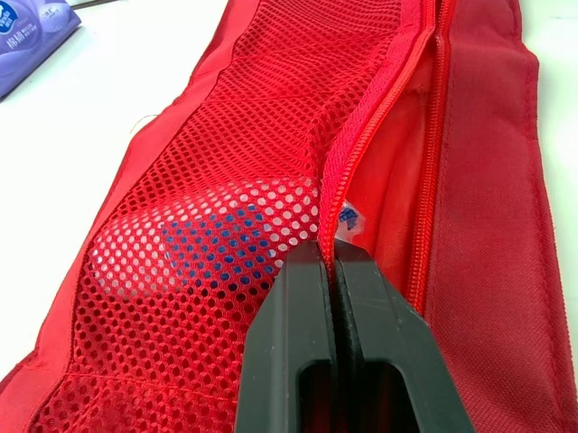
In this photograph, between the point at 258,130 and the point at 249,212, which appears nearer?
the point at 249,212

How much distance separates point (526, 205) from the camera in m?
0.113

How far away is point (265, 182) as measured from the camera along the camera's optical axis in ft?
0.378

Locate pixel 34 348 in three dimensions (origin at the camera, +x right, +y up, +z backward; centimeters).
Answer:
(-10.1, -5.1, -13.9)

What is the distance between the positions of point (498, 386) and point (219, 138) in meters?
0.133

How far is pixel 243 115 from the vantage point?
16.2 cm

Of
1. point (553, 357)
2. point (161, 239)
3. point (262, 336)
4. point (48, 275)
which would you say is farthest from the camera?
point (48, 275)

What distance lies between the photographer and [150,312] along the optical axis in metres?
0.113

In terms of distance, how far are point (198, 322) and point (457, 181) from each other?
0.096 meters

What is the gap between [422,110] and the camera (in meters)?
0.133

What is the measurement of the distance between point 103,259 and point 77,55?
11.49 inches

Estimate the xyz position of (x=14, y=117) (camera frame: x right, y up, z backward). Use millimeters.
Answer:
(-226, 83, -289)

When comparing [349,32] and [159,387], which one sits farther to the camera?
[349,32]

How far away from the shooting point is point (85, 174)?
0.680ft

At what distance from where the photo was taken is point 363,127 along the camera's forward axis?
0.112 meters

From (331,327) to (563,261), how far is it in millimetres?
90

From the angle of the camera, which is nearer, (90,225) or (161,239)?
(161,239)

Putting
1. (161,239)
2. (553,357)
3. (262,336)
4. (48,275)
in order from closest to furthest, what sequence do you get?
(262,336) → (553,357) → (161,239) → (48,275)

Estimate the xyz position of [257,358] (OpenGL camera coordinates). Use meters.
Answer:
(-0.005, -0.023, -0.059)

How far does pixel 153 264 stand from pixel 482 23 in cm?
17.4

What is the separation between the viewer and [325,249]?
0.297 feet

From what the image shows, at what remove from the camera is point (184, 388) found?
0.326 ft

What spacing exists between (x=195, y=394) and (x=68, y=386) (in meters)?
0.046
